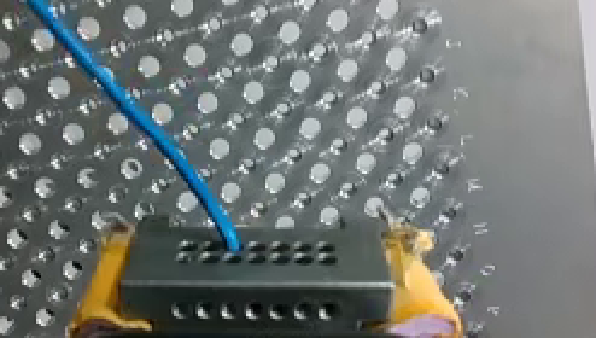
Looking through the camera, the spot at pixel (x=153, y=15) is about 11.9 inches away.
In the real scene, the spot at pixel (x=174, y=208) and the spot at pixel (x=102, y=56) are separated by 2.8 inches, point to point.
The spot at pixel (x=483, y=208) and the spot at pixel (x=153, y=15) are 6.7 inches apart.
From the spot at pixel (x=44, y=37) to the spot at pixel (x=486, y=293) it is 9.2 inches.
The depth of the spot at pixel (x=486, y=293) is 13.9 inches.
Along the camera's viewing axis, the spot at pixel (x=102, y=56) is 12.0 inches out.
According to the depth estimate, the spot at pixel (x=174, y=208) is 12.7 inches from the camera.
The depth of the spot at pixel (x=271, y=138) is 12.4 inches.
